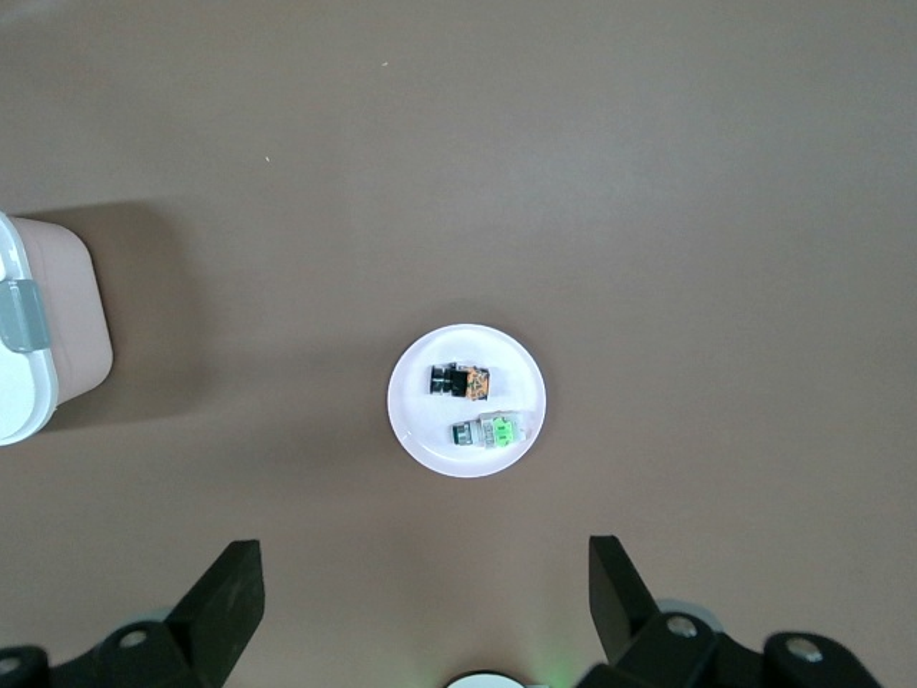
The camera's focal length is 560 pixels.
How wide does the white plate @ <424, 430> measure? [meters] 0.187 meters
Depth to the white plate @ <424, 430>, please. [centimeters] Approximately 66.4 centimeters.
